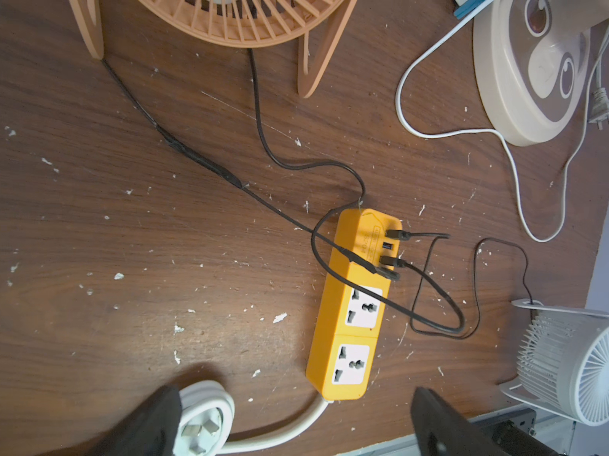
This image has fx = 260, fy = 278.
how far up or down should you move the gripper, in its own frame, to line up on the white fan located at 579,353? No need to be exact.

down 15 centimeters

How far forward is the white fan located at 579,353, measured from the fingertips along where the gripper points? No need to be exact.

15 centimeters

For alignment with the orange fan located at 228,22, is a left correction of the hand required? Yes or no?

yes

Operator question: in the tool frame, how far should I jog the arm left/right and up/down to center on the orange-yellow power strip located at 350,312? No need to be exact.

right 5 centimeters, then down 6 centimeters

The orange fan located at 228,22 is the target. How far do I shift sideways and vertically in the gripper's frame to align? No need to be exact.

left 4 centimeters, then up 13 centimeters

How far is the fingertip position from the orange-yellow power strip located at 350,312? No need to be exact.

14 centimeters

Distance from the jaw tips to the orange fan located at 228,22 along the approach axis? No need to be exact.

12 centimeters

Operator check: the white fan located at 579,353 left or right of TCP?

right

